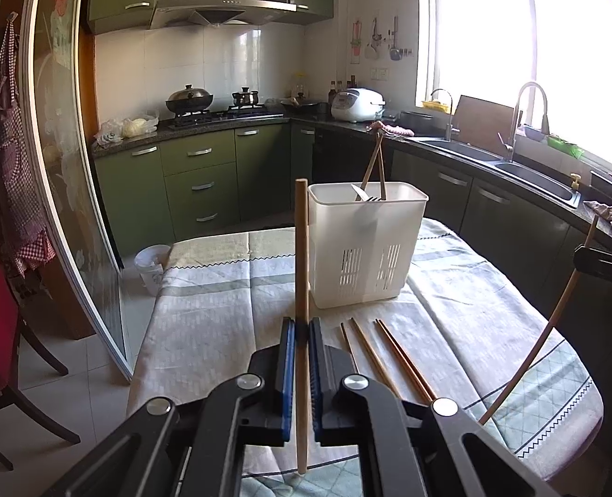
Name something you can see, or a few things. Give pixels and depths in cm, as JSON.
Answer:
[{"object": "metal fork", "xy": [368, 198], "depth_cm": 33.4}, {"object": "table", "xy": [209, 305], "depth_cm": 39.0}, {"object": "light wooden chopstick", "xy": [301, 240], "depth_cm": 12.4}, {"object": "white utensil caddy", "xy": [367, 254], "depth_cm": 35.3}, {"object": "small bin", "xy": [151, 268], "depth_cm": 135.2}]

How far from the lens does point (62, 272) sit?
923mm

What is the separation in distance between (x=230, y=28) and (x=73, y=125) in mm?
1476

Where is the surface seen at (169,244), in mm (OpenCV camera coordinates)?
(-904, -34, 1745)

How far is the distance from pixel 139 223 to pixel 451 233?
66.07 inches

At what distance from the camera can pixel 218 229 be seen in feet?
6.28

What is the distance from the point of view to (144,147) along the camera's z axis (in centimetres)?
137.7

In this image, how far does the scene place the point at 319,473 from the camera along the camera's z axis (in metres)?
0.20

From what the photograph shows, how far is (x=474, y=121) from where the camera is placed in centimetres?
124.6

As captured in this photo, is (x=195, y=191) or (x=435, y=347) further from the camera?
(x=195, y=191)

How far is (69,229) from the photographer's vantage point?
732 mm

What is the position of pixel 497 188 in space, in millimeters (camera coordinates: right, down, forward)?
(668, -214, 824)

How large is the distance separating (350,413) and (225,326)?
315 millimetres

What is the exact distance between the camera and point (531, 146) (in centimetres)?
104.5

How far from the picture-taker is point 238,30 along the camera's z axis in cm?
174.5

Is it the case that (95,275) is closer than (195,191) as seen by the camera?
Yes

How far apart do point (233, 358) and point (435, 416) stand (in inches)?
11.58

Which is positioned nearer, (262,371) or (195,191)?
(262,371)
